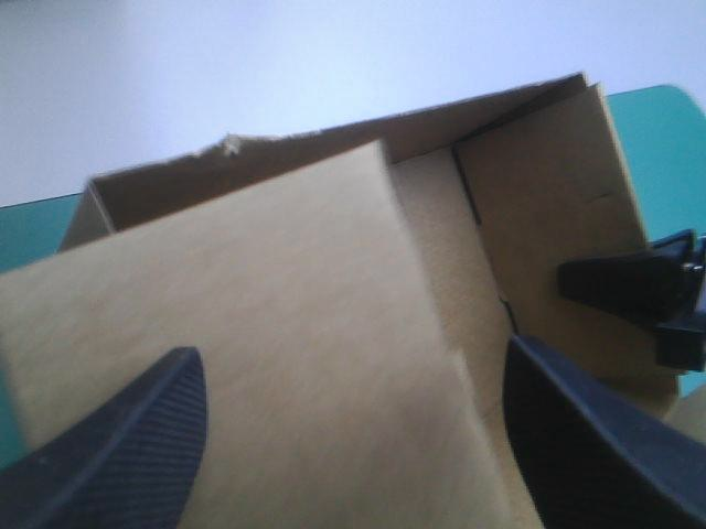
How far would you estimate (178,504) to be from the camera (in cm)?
10.3

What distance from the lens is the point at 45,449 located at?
0.08 meters

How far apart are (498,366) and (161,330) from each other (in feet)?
1.09

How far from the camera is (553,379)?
0.10 m

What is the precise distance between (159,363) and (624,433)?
0.08 m

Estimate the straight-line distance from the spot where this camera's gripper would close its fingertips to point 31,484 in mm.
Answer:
65

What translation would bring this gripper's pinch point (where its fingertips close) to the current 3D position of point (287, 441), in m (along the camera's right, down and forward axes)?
(-0.016, 0.017, 0.011)

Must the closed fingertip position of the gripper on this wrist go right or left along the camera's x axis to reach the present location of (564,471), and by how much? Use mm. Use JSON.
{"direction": "right", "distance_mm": 34}

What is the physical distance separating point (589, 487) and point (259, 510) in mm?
75

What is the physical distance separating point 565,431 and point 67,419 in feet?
0.33

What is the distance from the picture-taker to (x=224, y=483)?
4.90 inches

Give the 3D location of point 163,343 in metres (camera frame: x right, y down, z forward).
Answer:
(-0.043, 0.025, 0.127)

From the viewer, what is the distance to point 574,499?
3.49 inches

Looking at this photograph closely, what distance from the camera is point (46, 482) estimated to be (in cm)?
7.0

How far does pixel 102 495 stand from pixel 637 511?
0.07 m

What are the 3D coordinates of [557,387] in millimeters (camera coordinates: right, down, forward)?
(35, 25, 93)

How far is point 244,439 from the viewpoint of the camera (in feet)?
0.42

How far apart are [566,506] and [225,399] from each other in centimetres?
7.5

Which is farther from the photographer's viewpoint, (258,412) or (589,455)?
(258,412)

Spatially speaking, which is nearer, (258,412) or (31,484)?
(31,484)

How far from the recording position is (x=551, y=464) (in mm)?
97

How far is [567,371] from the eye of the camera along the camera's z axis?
9.8cm

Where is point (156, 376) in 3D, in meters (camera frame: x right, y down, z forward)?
(-0.035, 0.026, 0.101)
